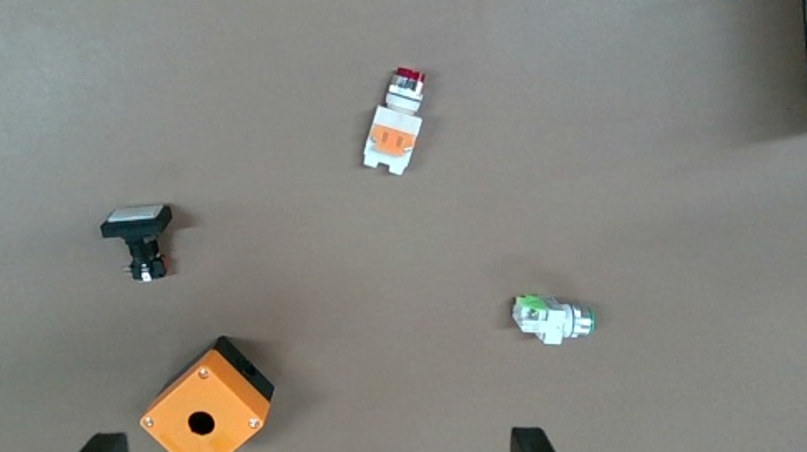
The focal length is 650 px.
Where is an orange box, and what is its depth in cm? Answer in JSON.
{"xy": [213, 406], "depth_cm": 51.5}
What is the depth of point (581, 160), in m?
0.537
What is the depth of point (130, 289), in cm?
56.4
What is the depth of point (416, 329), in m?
0.568
